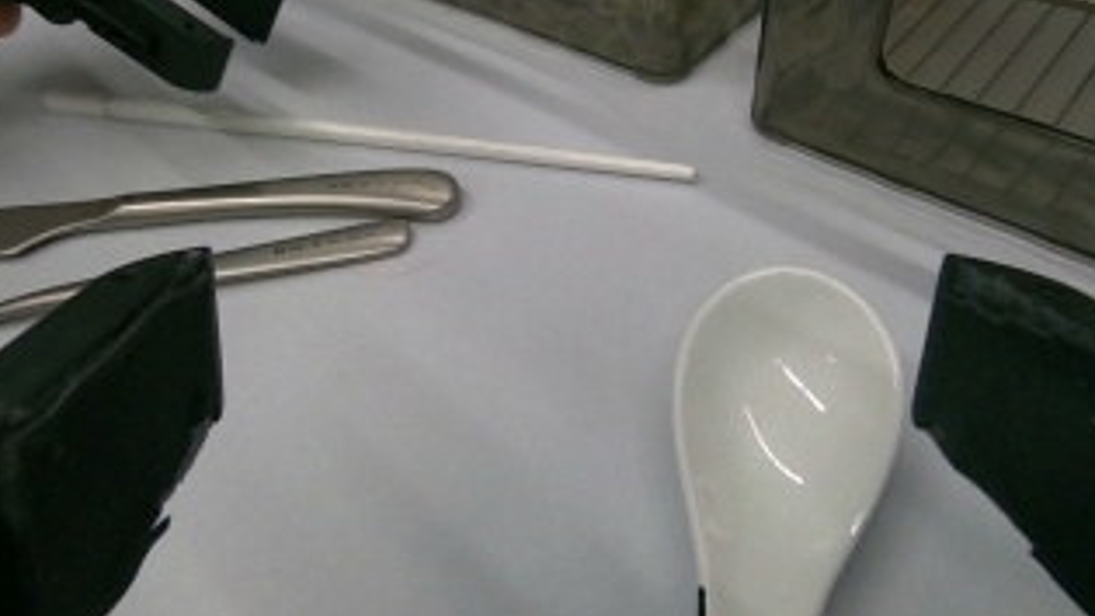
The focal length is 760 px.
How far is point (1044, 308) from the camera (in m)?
0.07
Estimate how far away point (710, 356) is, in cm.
15.6
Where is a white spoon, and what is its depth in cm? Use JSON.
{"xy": [790, 412], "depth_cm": 14.6}
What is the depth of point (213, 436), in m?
0.17
